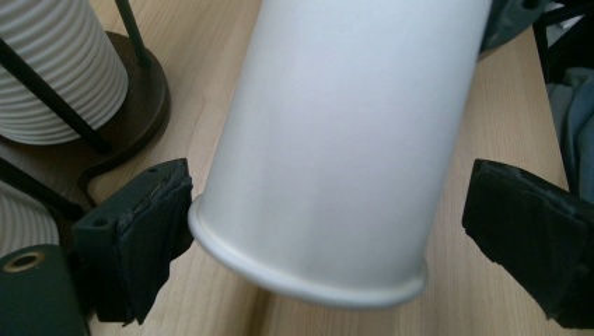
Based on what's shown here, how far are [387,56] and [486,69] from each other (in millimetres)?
246

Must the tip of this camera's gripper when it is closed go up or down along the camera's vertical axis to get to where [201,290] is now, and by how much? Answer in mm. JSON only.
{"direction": "down", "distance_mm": 56}

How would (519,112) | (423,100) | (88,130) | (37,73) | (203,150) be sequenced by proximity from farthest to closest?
(519,112) → (203,150) → (88,130) → (37,73) → (423,100)

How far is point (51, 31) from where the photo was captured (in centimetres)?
12.5

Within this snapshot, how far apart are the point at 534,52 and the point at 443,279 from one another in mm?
227

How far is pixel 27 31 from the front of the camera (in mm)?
117

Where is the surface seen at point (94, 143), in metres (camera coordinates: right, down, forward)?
(-0.105, -0.012, 0.157)

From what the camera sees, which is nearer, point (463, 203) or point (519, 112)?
point (463, 203)

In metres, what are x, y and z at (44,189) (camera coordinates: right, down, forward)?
(-0.106, 0.009, 0.127)

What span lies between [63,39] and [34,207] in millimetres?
76

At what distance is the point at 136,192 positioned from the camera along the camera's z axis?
0.067m

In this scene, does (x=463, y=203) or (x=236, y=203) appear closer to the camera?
(x=236, y=203)

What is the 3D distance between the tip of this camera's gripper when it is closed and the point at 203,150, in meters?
0.102

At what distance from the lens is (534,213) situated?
6.4cm

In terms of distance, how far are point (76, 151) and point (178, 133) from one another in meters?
0.055

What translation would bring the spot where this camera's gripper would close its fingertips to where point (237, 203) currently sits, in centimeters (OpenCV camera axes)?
(-2.2, 0.1, -5.1)

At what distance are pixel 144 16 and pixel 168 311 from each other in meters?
0.212

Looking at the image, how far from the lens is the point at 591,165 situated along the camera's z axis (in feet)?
0.660

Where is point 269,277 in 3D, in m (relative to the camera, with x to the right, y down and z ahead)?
(-0.005, 0.021, 0.057)

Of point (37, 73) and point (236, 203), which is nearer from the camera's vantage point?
point (236, 203)

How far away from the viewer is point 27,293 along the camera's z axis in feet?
0.156

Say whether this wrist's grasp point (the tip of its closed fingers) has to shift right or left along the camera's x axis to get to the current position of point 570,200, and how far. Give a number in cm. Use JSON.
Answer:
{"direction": "right", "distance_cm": 4.4}

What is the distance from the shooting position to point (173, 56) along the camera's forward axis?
217mm

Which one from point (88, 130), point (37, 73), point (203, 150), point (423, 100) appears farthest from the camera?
point (203, 150)

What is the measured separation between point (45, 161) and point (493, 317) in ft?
0.838

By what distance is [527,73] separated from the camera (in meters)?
0.250

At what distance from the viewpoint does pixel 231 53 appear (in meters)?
0.224
